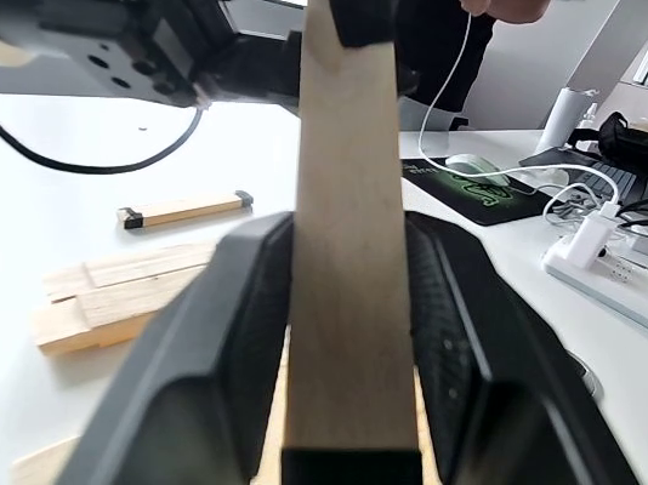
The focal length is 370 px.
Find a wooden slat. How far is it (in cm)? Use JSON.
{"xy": [350, 391], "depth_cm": 7.8}
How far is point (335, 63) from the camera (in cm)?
11.2
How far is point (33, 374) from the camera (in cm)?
20.9
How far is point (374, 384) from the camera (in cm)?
7.8
